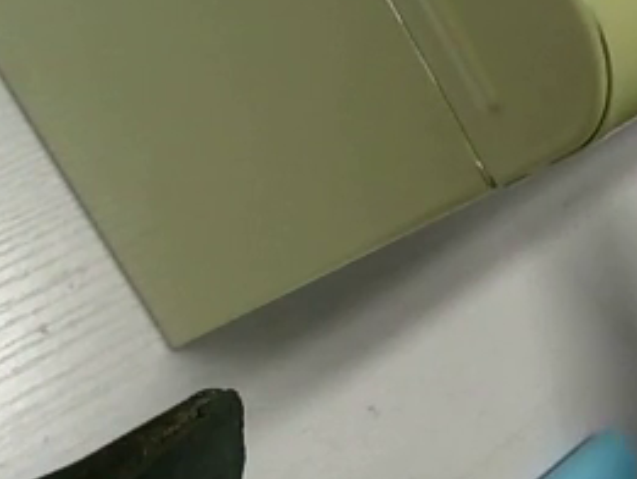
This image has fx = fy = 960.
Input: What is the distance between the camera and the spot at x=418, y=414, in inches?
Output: 12.7 inches
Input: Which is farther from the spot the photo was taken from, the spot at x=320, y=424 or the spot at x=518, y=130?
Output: the spot at x=320, y=424
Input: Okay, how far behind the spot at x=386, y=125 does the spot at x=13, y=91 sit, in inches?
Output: 5.5 inches
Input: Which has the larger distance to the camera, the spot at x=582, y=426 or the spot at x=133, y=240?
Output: the spot at x=582, y=426
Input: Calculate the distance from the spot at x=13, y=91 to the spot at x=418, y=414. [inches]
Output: 6.2 inches
